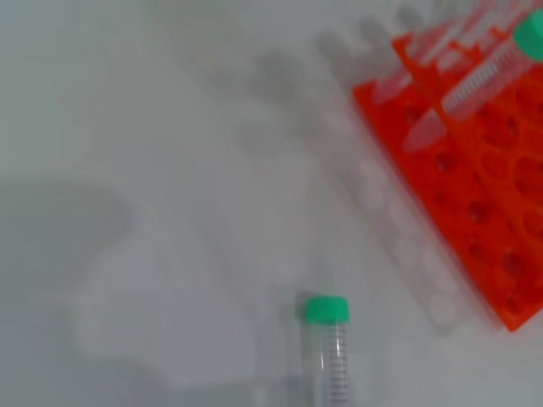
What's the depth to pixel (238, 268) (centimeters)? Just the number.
27.7
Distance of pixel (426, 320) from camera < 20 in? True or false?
true
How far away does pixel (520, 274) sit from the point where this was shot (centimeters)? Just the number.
31.9
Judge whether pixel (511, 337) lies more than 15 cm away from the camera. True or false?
true
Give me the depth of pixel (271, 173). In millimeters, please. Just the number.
305
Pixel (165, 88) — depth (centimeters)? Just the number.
30.4
